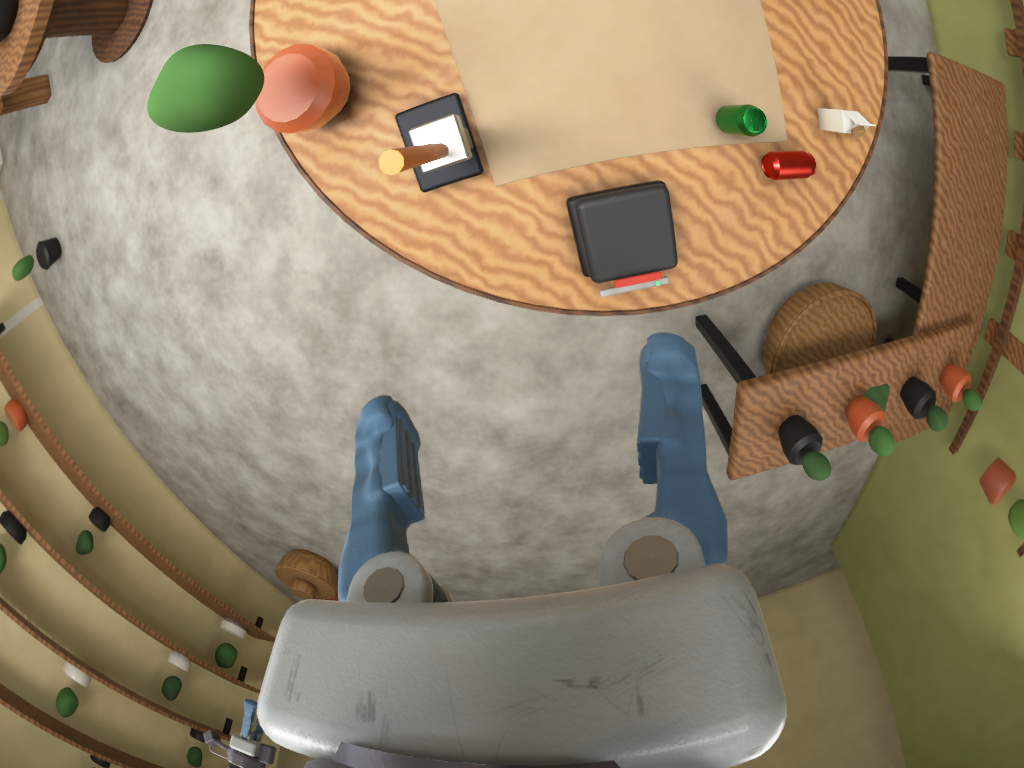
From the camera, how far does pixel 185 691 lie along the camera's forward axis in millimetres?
1952

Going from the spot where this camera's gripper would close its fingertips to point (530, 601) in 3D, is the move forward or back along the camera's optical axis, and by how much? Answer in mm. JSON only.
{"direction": "back", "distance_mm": 77}

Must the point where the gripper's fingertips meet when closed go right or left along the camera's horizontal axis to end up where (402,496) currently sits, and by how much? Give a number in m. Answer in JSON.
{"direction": "left", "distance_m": 0.031}

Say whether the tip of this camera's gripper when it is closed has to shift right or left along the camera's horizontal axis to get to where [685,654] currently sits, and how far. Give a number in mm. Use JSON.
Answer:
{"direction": "right", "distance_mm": 16}

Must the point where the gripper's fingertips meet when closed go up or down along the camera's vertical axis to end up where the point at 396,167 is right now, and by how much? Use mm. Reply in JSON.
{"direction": "up", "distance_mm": 176}

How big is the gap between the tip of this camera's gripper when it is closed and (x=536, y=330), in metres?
1.625

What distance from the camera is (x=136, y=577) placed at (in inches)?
79.75

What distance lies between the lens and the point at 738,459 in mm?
1372

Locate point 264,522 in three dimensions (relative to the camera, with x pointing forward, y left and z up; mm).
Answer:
(2794, 2106, -1179)

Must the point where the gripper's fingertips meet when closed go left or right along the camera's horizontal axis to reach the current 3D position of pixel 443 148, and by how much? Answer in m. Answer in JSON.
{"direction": "left", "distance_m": 0.085}

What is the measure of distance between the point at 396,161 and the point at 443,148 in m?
0.178

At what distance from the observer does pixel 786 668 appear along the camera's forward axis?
110.56 inches

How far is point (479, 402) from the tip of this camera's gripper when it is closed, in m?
1.853

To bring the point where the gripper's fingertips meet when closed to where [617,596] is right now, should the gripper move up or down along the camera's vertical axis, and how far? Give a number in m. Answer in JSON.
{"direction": "down", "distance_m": 0.023}

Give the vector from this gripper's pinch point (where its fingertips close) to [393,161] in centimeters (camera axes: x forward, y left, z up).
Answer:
(15.1, 9.7, 18.0)

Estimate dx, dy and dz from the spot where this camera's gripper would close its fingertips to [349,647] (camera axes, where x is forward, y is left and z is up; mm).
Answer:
(-79, 26, -34)

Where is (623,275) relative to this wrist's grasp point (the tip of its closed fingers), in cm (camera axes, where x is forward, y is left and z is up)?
(55.5, -19.7, 19.7)

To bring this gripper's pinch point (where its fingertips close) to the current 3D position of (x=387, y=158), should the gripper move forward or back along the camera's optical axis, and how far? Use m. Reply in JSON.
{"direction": "forward", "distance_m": 0.149}
